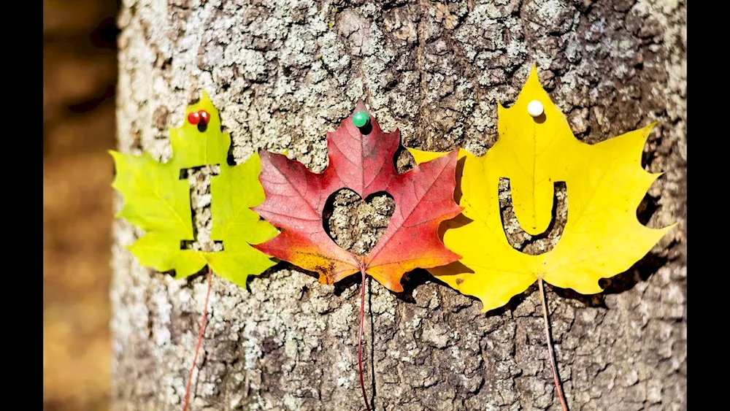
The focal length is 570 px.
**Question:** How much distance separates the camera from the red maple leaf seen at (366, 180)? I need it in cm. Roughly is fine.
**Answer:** About 30cm

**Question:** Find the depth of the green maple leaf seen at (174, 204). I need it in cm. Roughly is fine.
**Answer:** About 33cm

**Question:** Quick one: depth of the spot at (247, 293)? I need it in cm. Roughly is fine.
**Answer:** About 32cm

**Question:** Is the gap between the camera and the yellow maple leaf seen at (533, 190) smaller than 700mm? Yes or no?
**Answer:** Yes

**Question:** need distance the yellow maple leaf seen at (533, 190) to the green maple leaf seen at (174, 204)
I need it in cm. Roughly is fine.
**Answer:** About 20cm

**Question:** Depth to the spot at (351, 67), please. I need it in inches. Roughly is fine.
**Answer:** About 12in

